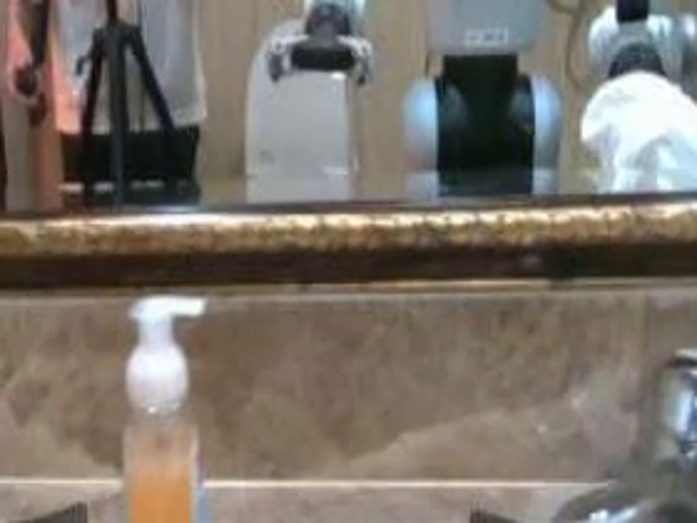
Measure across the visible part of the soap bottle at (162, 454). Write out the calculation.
Physical size ≈ 4.8 cm
Opposite edges: (123, 454), (197, 454)
Apparent size = 197 − 123 = 74 px
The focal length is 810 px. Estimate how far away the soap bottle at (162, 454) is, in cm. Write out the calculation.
Depth = focal length × physical size ÷ apparent size = 810 × 4.8 ÷ 74 = 52.5 cm
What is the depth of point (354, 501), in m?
0.611
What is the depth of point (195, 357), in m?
0.626
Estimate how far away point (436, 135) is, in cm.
121.6
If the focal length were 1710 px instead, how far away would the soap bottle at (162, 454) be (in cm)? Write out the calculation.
Depth = focal length × physical size ÷ apparent size = 1710 × 4.8 ÷ 74 = 110.9 cm
